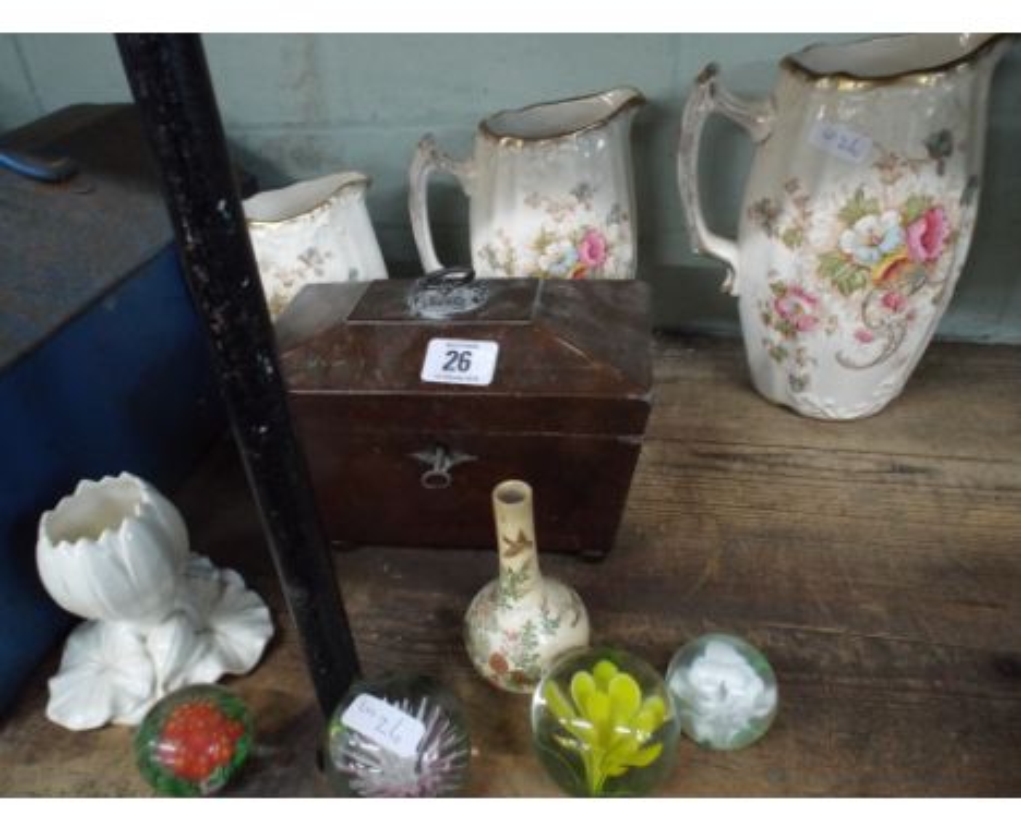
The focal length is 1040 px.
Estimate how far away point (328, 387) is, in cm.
63.9
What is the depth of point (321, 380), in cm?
64.2
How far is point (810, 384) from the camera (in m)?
0.806
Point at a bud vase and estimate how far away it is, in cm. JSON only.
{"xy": [520, 605], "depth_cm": 61.8}
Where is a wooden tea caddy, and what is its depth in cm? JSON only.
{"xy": [470, 430], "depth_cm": 64.5}
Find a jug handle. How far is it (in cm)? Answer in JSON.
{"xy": [688, 160], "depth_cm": 77.1}
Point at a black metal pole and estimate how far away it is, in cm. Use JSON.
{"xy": [236, 336], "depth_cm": 47.6}
